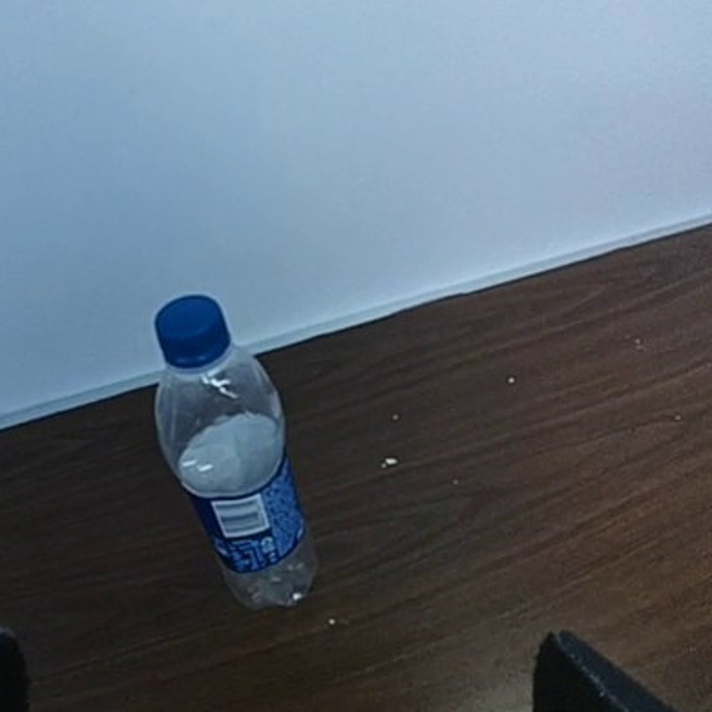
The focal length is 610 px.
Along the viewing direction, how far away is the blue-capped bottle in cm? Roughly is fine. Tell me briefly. Looks like 27 cm.
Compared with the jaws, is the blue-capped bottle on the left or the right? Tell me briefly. Going by the photo, left.
